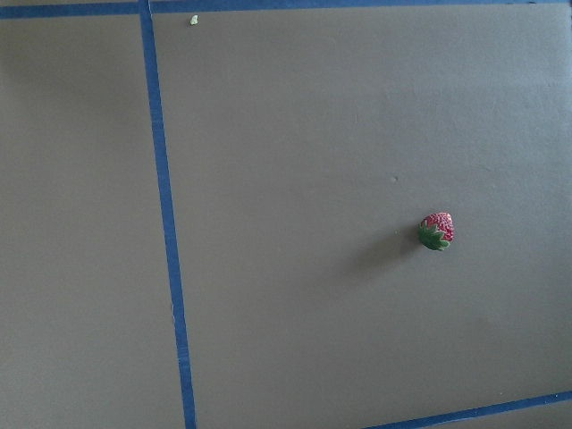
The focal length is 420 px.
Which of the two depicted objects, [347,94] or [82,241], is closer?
[82,241]

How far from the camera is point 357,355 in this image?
386 millimetres

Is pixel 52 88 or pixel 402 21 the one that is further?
pixel 402 21

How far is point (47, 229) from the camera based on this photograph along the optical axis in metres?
0.34

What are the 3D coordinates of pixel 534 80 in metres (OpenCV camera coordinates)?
(0.235, -0.129, 0.392)

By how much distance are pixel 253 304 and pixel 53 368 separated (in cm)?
17.4

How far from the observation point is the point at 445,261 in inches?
15.45

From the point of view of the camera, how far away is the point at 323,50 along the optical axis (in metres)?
0.36

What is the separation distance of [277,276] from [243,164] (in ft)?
0.34

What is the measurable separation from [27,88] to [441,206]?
0.37m

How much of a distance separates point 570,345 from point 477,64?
0.29 m

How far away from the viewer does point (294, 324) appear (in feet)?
1.23

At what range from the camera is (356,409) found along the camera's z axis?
390 mm

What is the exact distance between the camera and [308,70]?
0.36m

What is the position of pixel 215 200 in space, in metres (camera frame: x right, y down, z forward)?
(-0.061, -0.014, 0.357)

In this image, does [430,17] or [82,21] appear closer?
[82,21]

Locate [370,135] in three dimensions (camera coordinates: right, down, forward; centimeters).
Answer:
(7.5, -7.3, 37.2)

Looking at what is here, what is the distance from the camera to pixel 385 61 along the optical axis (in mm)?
369

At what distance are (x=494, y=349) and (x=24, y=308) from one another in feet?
1.40

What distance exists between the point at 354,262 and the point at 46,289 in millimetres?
262

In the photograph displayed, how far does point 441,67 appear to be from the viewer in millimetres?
377
